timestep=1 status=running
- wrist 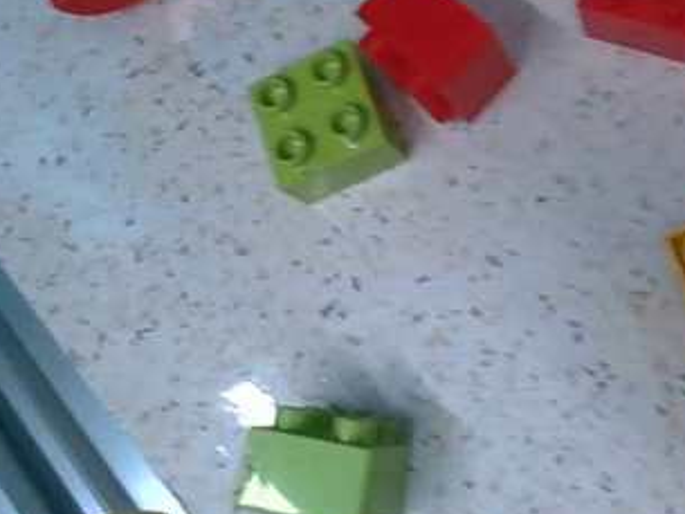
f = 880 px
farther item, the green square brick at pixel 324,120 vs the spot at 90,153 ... the spot at 90,153
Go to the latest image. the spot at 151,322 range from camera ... 262 mm
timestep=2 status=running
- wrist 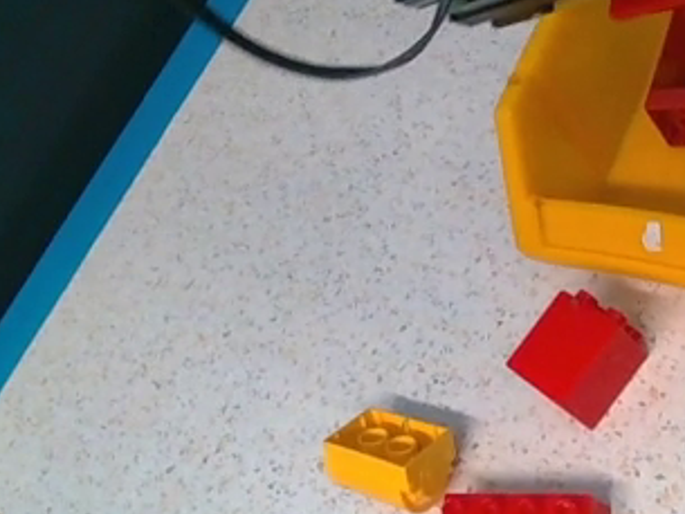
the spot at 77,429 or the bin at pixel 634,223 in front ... the bin at pixel 634,223
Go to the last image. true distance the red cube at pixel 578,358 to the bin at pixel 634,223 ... 55 mm
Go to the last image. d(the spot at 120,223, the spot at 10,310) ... 125 mm
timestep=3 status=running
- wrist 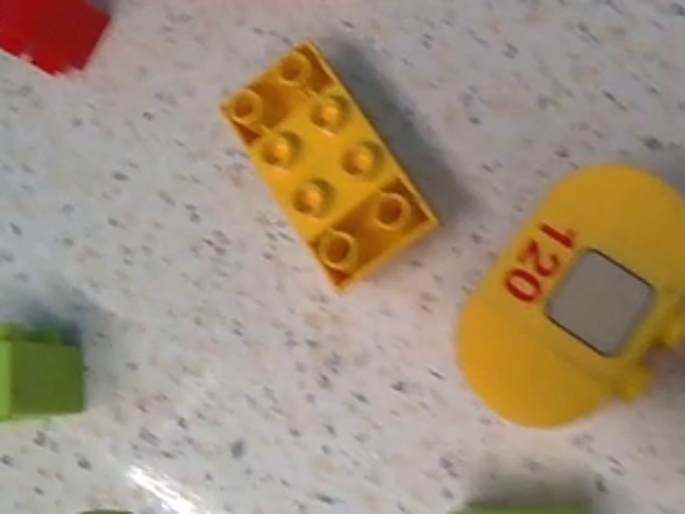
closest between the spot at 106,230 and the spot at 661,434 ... the spot at 661,434
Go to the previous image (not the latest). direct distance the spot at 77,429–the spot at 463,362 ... 276 mm
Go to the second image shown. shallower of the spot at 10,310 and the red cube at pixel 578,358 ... the red cube at pixel 578,358
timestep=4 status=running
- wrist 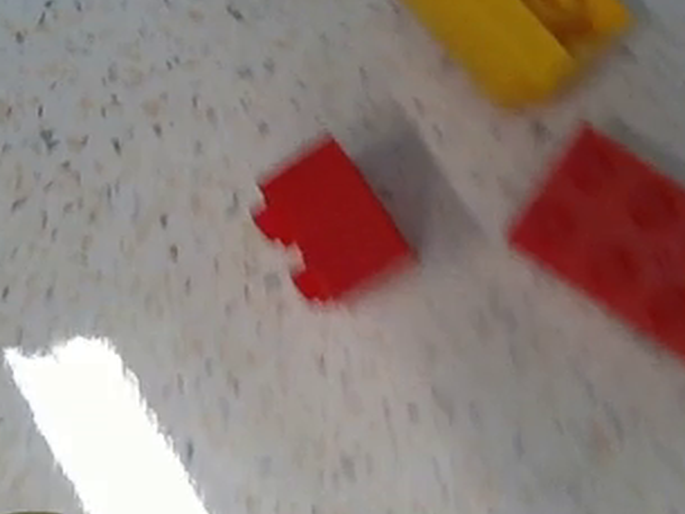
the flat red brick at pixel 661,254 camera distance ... 186 mm
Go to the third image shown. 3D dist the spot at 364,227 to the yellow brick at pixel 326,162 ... 20 mm
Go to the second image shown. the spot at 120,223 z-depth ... 646 mm
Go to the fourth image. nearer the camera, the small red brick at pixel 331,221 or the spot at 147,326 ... the small red brick at pixel 331,221
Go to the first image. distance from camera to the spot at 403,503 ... 223 mm
